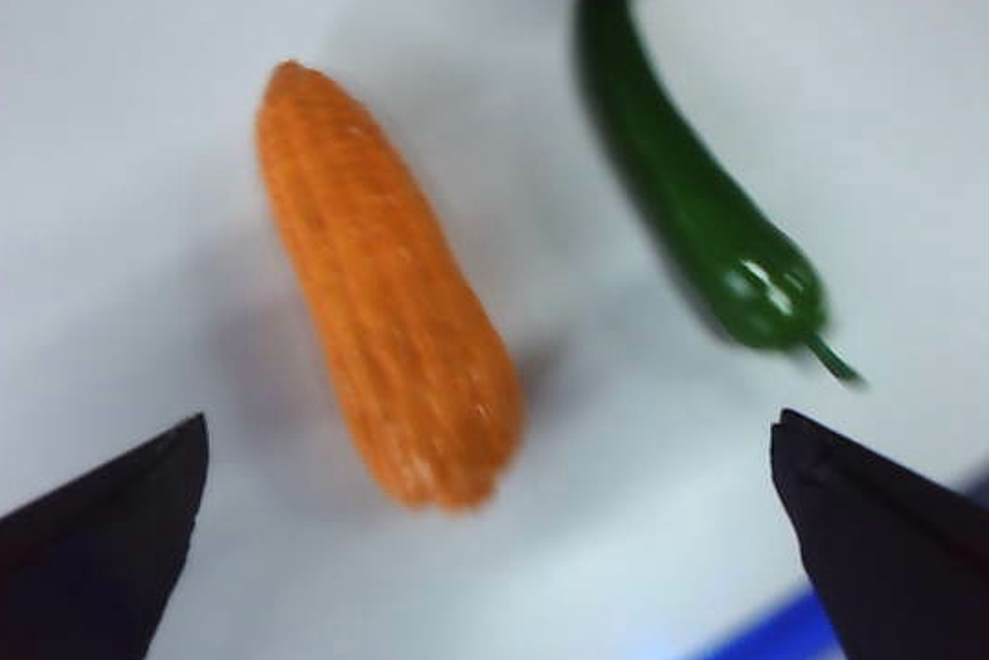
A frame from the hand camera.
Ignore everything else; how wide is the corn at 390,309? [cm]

4.0 cm

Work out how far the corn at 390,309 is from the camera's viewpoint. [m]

0.207 m

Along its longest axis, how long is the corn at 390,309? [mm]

141 mm

